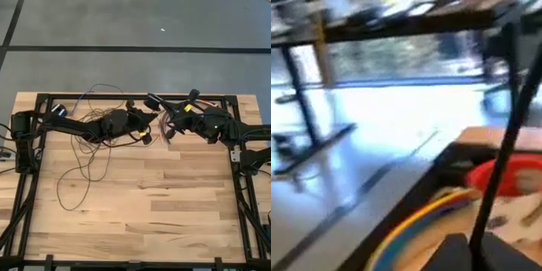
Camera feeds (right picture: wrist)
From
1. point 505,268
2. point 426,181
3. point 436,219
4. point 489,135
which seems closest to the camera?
point 505,268

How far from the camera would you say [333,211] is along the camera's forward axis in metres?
2.173

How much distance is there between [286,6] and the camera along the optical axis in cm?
255.3

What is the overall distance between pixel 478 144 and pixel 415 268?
0.223 meters

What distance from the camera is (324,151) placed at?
2907mm

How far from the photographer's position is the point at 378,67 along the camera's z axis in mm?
3712

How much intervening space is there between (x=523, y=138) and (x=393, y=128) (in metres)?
2.488

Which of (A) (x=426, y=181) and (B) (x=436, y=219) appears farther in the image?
(A) (x=426, y=181)

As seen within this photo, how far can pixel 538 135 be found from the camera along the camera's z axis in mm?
612

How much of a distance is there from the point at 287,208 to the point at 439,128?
3.740ft

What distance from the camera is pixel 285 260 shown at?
1849 mm

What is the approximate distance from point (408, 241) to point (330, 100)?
3.387 metres

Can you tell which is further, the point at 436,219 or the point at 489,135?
the point at 489,135

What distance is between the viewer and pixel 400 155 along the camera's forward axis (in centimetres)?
264.2

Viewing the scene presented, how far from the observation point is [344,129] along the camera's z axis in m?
3.134

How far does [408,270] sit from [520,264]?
33.8cm

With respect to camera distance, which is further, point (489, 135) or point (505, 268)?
point (489, 135)

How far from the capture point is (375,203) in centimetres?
217.6

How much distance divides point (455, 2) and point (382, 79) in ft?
6.408

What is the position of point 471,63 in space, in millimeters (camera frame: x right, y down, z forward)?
(502, -543, 3455)

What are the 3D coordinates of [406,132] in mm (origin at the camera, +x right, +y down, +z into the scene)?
(7, -17, 2962)

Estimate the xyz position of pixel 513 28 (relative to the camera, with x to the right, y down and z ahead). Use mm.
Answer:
(463, -457, 1940)

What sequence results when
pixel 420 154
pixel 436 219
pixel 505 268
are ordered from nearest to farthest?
pixel 505 268
pixel 436 219
pixel 420 154
